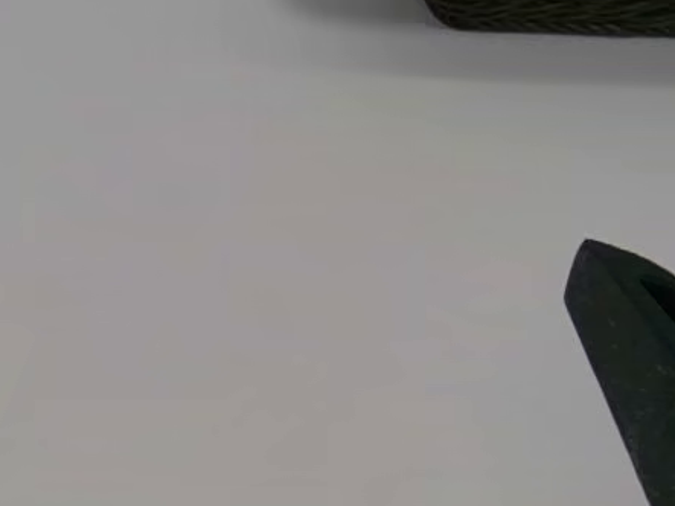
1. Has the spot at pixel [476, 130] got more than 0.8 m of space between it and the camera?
no
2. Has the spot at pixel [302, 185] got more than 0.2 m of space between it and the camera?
yes
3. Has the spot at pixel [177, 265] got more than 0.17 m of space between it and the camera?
yes
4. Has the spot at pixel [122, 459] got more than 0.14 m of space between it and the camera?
yes
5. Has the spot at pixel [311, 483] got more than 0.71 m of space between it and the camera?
no
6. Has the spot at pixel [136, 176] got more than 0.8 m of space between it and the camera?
no
